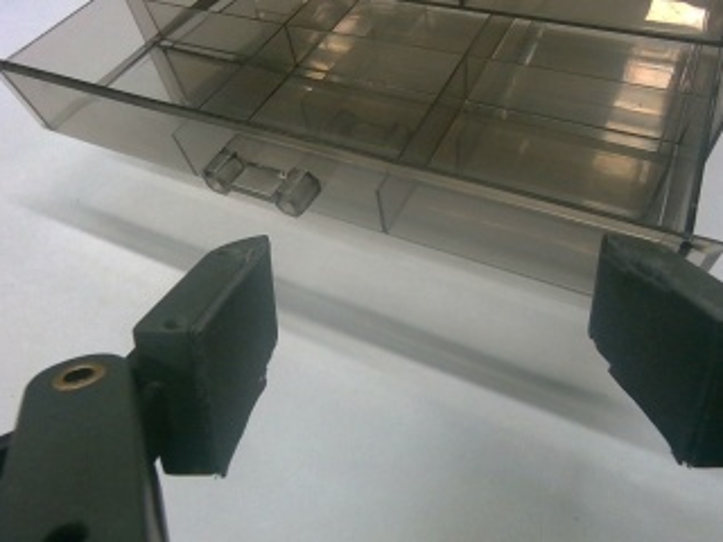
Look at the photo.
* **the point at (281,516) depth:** 13.4cm.
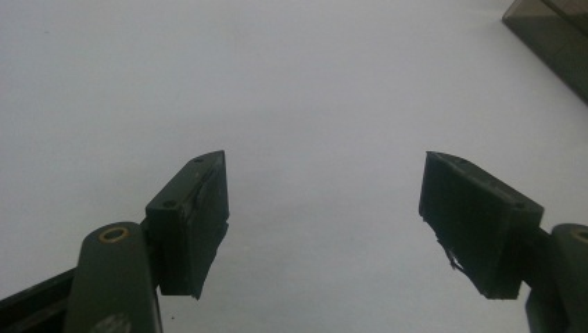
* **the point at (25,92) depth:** 17.1cm.
